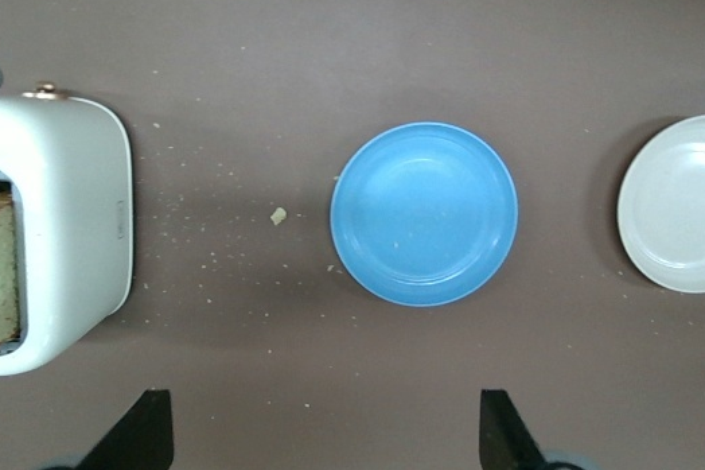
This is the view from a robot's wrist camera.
Say the move that gets the fingers lined up with the white toaster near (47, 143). -> 230mm left and 88mm up
To grab the blue plate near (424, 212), do I steer left or right? -> Right
How should the TCP move vertically in its camera image, up or down, to point straight at the blue plate? -> Up
Along the tool's pointing axis, how far past the tip is the white toaster? -> 240mm
Is the gripper going to be short of the blue plate even after moving 290mm in the direction it points? True or false? -> True
